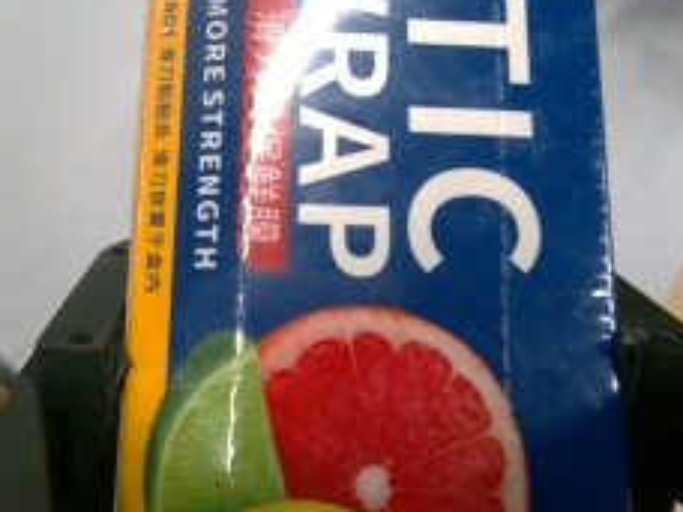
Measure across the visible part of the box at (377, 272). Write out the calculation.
Physical span ≈ 5.3 cm
Edges: (133, 272), (609, 272)
Apparent span = 609 − 133 = 476 px
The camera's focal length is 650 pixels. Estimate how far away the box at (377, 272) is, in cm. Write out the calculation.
Depth = focal length × physical span / apparent span = 650 × 5.3 / 476 = 7.2 cm
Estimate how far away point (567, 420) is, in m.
0.07
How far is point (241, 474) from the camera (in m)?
0.07
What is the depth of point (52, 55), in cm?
25.9
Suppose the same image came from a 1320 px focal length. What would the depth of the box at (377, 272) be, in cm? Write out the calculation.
Depth = focal length × physical span / apparent span = 1320 × 5.3 / 476 = 14.7 cm
